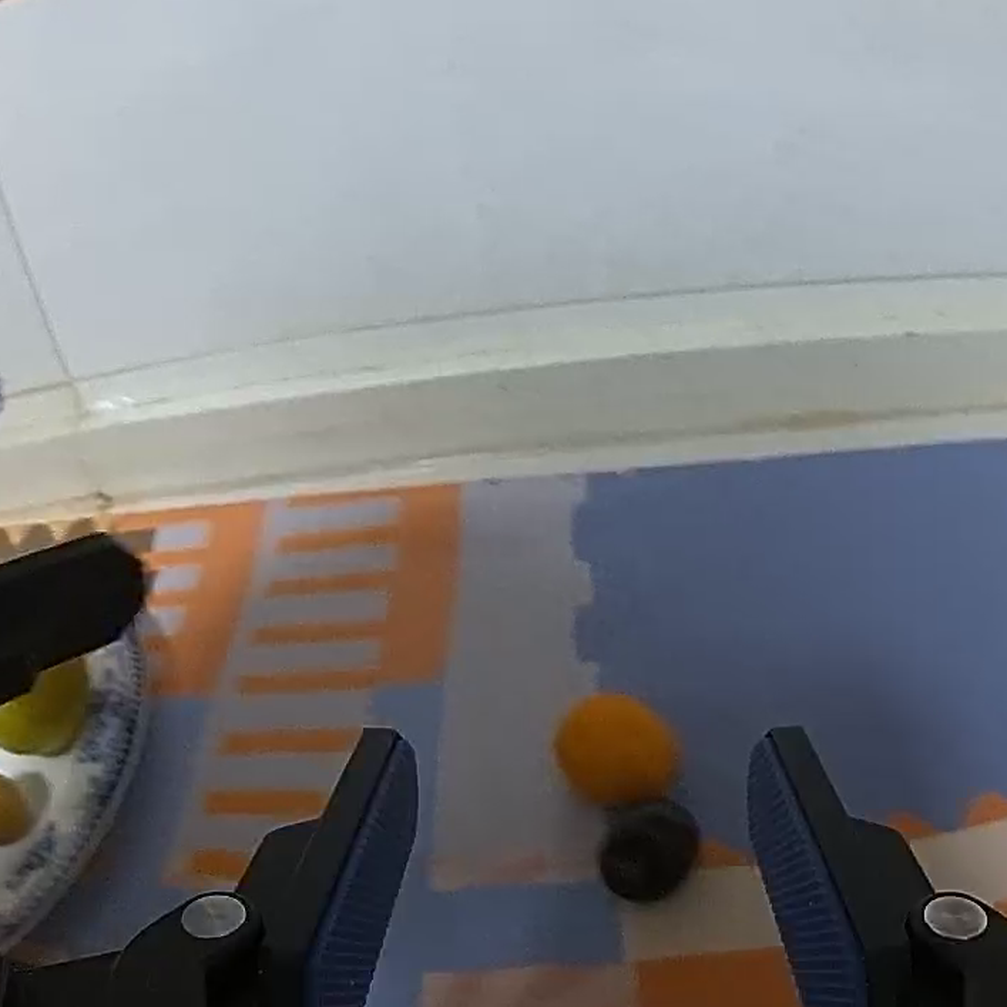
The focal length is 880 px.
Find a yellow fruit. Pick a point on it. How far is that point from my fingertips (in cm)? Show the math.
Where the fingertips would meet: at (589, 755), depth: about 12.9 cm
Yellow fruit: at (611, 744), depth: about 22.9 cm
Ahead = object depth - fingertip depth = 22.9 - 12.9 = 10.0 cm
Right of the fingertips: about 0.7 cm
Down from the fingertips: about 2.5 cm
Distance = sqrt(ahead^2 + right^2 + down^2) = sqrt(10.0^2 + 0.7^2 + 2.5^2) = 10.3 cm
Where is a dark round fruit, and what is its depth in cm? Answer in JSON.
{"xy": [651, 841], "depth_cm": 20.8}
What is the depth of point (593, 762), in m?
0.228
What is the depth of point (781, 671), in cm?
27.5
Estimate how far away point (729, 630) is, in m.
0.291
